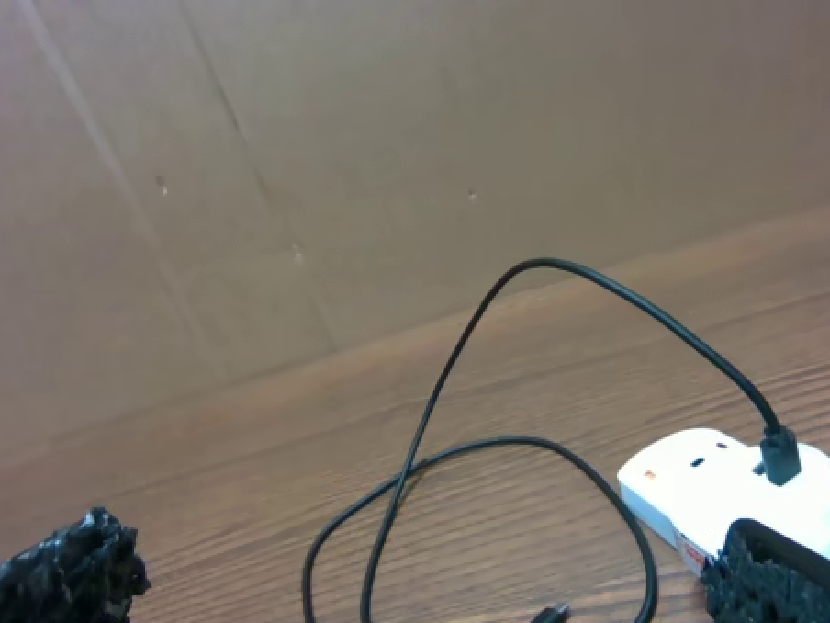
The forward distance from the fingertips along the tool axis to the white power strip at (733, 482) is 135 millimetres.
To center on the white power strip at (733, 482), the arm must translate right.
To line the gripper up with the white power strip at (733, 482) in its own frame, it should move 130 millimetres right and 97 millimetres down.
